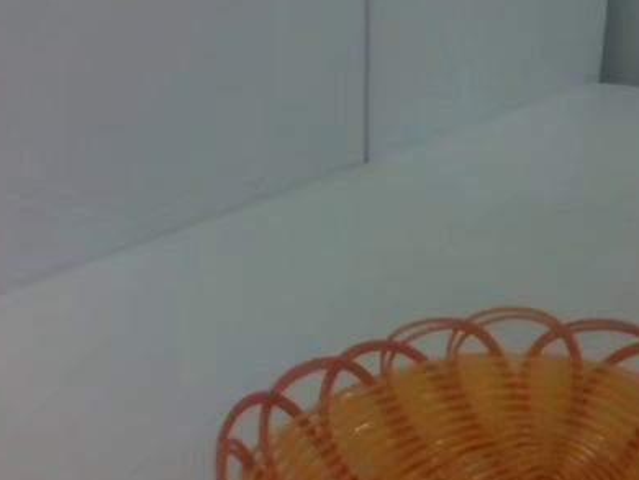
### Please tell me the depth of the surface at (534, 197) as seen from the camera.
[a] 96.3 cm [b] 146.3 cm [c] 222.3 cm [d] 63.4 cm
[d]

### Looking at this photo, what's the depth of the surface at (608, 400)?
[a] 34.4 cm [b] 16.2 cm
[a]

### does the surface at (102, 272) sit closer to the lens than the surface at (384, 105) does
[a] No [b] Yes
[b]

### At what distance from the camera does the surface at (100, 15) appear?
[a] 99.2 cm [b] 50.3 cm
[b]

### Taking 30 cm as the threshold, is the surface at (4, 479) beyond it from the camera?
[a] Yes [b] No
[a]

